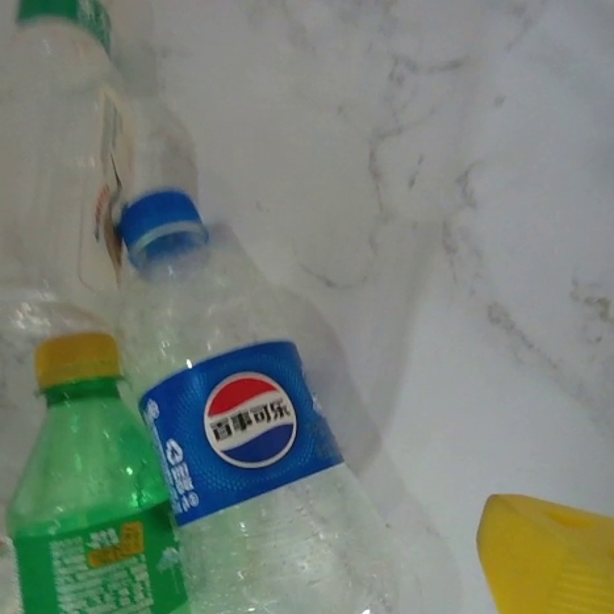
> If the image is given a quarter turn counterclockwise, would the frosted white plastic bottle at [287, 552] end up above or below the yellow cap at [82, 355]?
Above.
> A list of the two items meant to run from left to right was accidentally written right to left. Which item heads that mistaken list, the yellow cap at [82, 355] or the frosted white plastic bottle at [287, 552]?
The frosted white plastic bottle.
